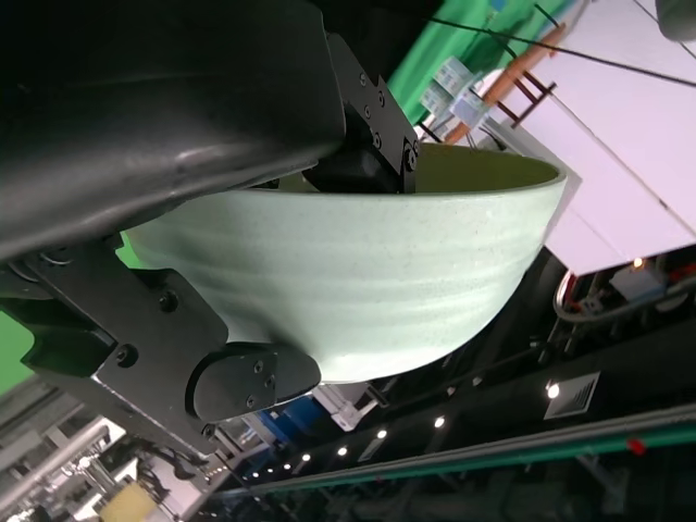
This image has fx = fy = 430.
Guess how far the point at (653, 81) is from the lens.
1.54 meters.

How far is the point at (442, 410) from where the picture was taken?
5.16 meters.

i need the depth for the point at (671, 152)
1.60 meters.

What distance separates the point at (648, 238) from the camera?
1.82 meters.

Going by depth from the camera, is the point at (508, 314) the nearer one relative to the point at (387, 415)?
Yes.

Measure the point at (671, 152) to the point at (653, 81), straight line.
0.28 meters.

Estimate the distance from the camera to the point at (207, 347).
0.08 meters.

